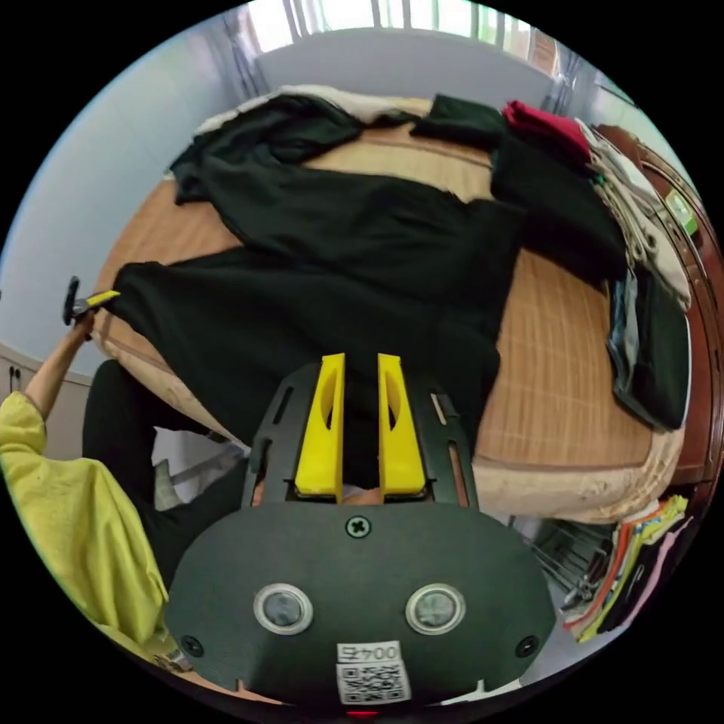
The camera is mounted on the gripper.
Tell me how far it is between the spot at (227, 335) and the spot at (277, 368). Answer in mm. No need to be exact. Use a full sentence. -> The real-world distance between the spot at (227, 335) and the spot at (277, 368) is approximately 108 mm.
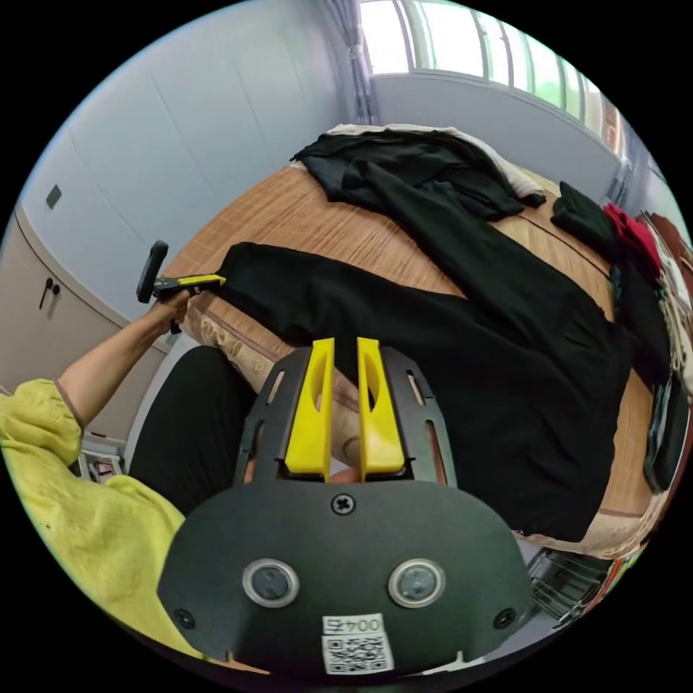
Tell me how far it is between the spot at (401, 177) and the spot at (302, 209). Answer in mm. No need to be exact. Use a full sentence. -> The real-world distance between the spot at (401, 177) and the spot at (302, 209) is approximately 333 mm.
